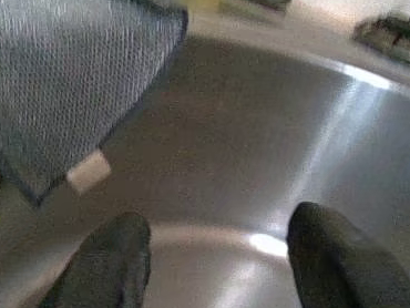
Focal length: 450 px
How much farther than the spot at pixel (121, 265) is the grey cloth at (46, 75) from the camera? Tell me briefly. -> The grey cloth at (46, 75) is farther by 14.4 cm.
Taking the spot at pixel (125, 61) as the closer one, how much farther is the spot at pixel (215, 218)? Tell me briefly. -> 10.0 cm farther.
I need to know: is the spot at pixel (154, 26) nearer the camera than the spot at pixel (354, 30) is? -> Yes
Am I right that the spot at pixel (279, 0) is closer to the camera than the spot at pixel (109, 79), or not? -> No
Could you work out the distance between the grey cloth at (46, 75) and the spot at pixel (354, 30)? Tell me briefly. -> Close to 27.7 cm.
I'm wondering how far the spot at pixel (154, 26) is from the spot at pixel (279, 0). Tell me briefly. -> My estimate is 15.4 cm.
